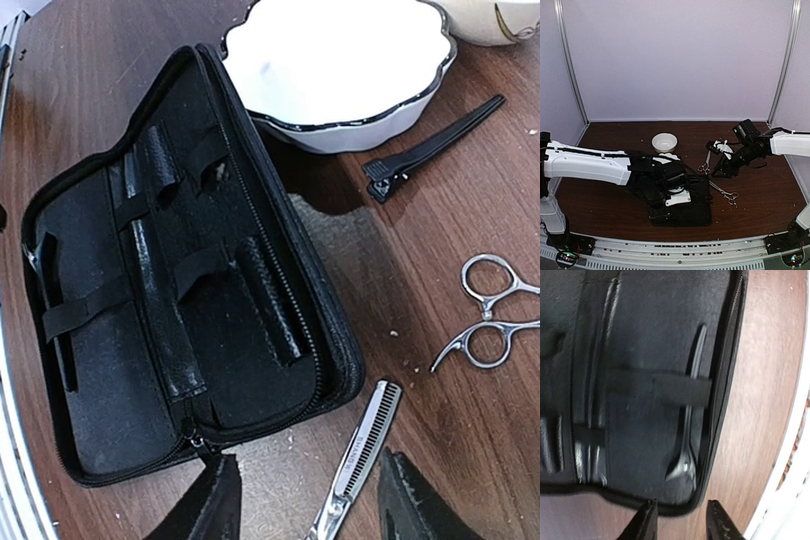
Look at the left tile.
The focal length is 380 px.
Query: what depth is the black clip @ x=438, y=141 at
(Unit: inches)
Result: 7.6
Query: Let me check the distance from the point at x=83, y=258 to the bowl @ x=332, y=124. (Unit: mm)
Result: 184
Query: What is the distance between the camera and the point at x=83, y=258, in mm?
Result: 243
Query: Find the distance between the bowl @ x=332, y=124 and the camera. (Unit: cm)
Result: 17.4
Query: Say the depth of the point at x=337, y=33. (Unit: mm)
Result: 197
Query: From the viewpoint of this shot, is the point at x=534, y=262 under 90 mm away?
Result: no
